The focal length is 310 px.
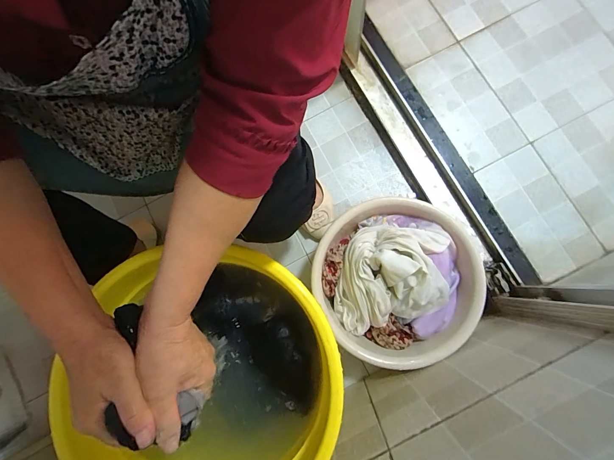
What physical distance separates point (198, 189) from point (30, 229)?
0.521ft

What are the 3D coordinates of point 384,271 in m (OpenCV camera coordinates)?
(0.142, 0.076, 0.571)

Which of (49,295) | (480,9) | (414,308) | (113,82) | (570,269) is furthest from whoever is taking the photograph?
(480,9)

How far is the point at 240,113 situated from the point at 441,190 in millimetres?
598

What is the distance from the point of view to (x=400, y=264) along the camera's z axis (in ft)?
1.828

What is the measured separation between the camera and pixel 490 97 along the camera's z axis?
74.5cm

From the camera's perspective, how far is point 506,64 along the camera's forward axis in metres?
0.775

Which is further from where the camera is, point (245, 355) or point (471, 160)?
point (471, 160)

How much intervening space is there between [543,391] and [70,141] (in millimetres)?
638

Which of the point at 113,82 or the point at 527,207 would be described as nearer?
the point at 113,82

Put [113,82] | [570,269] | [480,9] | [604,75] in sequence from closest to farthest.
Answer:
[113,82] < [570,269] < [604,75] < [480,9]

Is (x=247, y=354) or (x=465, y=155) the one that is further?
(x=465, y=155)

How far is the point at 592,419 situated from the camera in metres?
0.293

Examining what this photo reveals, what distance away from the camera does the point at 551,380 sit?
1.209ft

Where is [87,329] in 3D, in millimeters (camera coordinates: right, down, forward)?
(-194, 88, 277)

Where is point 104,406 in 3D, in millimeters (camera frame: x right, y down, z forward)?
(-177, 155, 274)

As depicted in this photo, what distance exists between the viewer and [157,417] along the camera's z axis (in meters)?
0.286

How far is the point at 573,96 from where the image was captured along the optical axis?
735 mm

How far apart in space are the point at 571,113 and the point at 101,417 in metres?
1.017

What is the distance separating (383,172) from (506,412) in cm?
53.0

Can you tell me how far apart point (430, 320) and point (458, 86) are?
0.566 metres

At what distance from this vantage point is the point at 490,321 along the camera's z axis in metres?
0.612

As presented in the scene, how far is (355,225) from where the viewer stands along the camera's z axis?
0.682m
